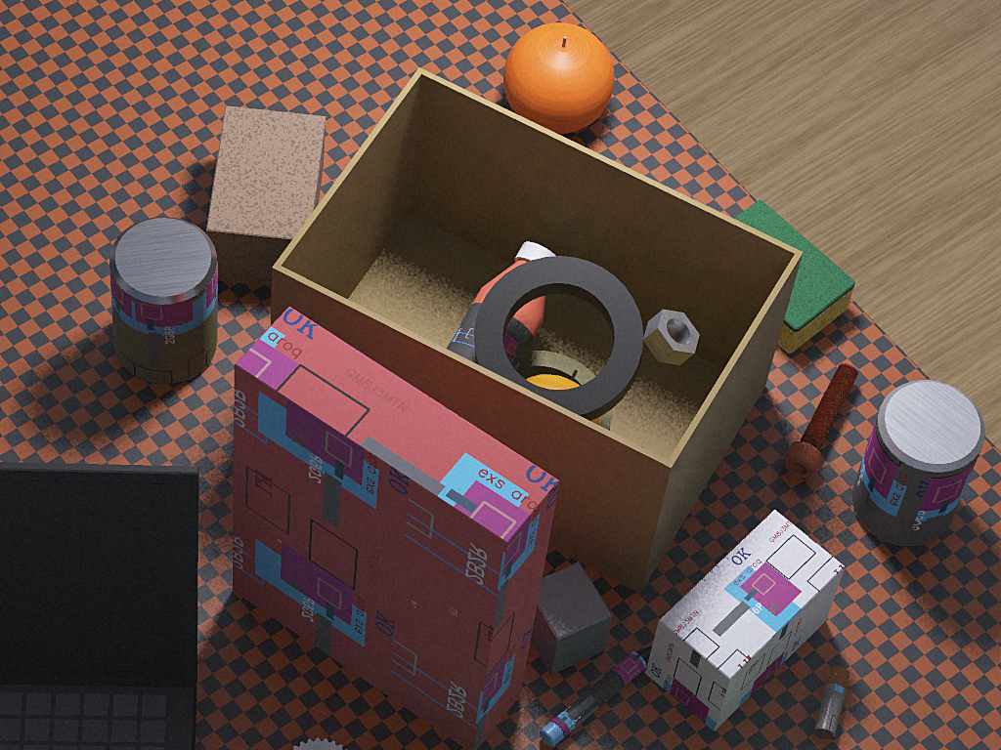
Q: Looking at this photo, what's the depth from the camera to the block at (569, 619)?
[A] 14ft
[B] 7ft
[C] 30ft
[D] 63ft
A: B
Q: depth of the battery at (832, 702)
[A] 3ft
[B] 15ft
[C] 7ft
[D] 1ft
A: C
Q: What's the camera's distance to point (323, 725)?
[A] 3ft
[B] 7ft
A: B
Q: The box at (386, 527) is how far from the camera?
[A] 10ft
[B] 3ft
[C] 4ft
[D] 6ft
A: D
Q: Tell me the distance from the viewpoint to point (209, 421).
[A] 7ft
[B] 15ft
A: A
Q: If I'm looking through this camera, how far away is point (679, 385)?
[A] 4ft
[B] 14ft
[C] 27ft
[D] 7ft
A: D
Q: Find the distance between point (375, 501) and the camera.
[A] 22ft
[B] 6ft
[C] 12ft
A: B
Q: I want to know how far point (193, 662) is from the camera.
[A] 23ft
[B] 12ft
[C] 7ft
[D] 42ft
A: C
